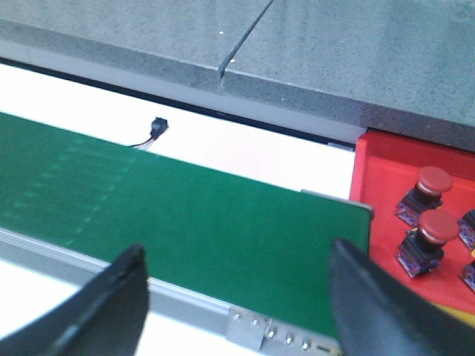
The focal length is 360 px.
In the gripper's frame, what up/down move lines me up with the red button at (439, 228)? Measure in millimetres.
down by 111 mm

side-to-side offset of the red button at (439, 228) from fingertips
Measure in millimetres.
right by 197 mm

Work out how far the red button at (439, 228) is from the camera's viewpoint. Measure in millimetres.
364 mm

